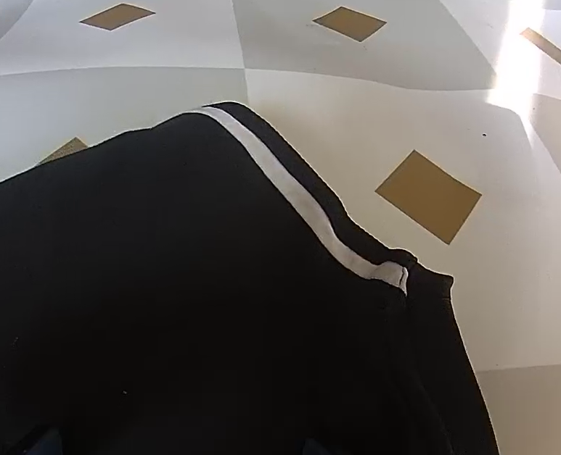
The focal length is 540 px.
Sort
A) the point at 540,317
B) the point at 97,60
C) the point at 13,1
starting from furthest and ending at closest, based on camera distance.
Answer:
1. the point at 13,1
2. the point at 97,60
3. the point at 540,317

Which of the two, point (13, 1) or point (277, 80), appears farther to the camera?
point (13, 1)

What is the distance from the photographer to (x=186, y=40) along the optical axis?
0.335 metres

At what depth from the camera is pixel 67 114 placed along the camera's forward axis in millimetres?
263

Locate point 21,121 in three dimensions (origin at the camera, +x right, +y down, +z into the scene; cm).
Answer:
(-13.3, -6.0, 25.8)

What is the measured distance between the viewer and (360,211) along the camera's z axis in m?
0.245

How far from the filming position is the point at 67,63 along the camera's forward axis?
299 millimetres

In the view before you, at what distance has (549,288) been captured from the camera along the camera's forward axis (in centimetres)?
22.4

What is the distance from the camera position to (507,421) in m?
0.179

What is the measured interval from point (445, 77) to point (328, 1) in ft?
0.432

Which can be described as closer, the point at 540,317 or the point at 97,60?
the point at 540,317

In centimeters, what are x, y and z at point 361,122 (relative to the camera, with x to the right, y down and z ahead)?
(4.5, -5.8, 29.1)

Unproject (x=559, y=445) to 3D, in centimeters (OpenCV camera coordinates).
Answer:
(11.0, 7.6, 17.5)

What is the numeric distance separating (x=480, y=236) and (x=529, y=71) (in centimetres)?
19.6

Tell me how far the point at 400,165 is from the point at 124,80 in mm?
156

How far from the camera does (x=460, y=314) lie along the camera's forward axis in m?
0.210

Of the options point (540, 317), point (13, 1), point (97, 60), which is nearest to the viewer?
point (540, 317)

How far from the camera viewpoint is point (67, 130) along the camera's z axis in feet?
0.839

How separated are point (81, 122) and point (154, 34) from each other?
111mm

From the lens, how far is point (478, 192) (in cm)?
26.3

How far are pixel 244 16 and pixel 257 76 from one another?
10.2cm

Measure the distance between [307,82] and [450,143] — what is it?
8.8 cm
